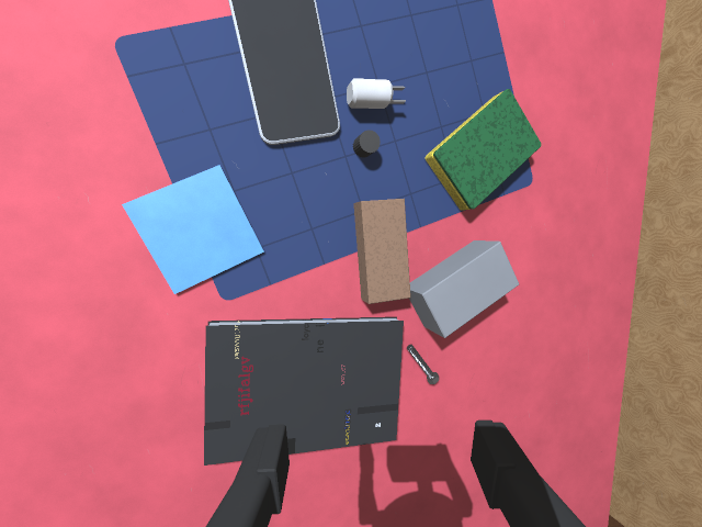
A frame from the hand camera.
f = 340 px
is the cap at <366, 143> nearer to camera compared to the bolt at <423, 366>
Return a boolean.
True
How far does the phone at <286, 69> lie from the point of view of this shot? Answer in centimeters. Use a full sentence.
In camera coordinates, the phone at <286, 69> has a depth of 31.2cm.
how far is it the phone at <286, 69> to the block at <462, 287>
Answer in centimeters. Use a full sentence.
From the phone at <286, 69> to the block at <462, 287> it is 26.4cm.
